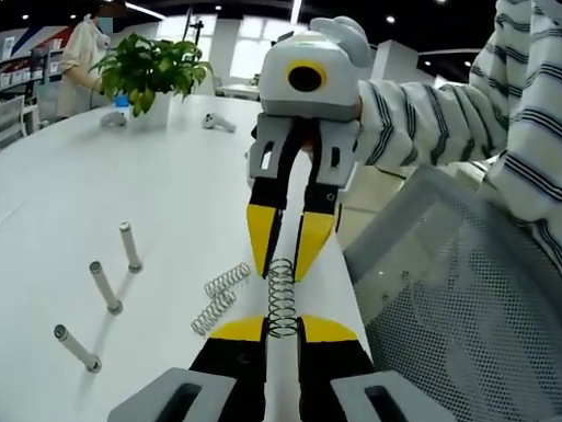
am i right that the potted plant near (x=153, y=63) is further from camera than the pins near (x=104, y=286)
Yes.
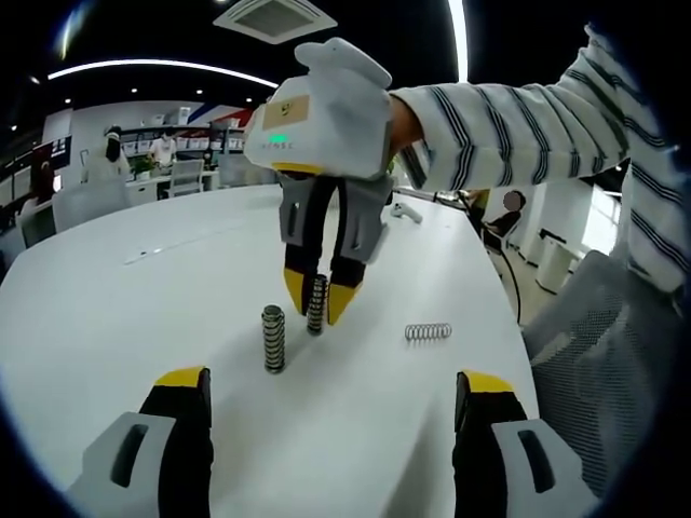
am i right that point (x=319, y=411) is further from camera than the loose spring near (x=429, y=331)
No.
